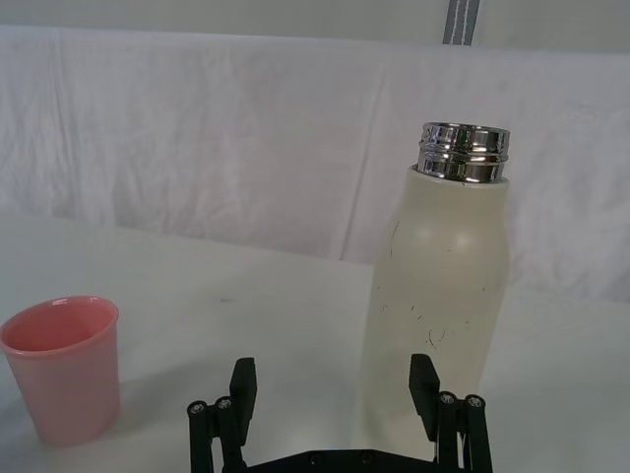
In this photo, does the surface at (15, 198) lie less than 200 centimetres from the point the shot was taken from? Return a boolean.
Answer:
true
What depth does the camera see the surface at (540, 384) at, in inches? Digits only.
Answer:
13.9
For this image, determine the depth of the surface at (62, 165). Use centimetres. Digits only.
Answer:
69.8
